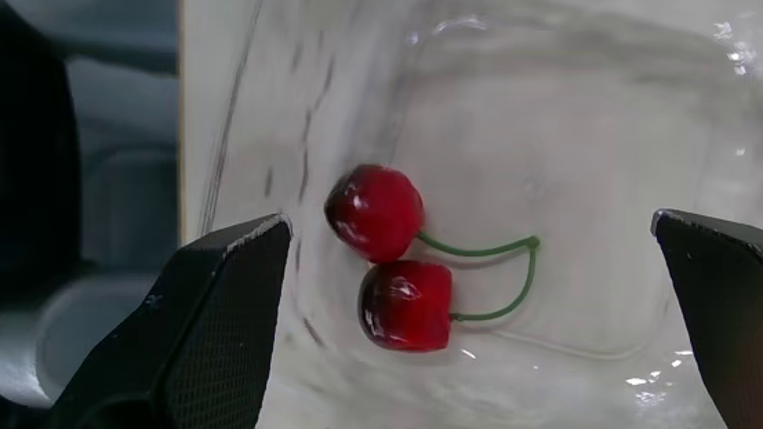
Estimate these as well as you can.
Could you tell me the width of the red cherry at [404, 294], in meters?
Approximately 0.028 meters.
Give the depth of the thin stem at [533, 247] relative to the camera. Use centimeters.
Approximately 18.3 centimeters.
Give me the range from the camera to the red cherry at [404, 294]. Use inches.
Approximately 6.5 inches.
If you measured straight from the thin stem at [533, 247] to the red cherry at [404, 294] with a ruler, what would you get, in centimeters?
Approximately 4.8 centimeters.
